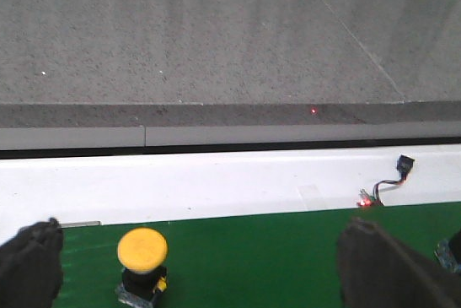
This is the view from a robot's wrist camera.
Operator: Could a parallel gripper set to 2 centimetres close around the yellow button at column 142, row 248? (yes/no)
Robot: no
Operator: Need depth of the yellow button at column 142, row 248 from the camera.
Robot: 31.3 centimetres from the camera.
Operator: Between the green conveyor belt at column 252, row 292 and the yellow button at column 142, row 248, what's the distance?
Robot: The distance is about 12.7 centimetres.
